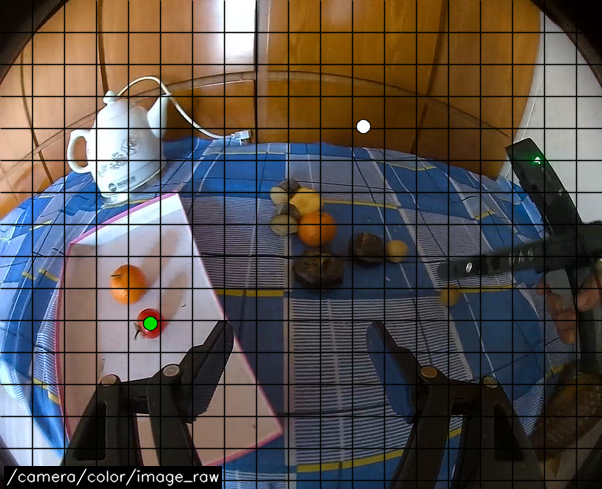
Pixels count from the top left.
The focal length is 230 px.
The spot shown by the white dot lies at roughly 17.9 in from the camera.
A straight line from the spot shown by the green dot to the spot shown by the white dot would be 21.5 in long.
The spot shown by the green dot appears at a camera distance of 6.3 in.
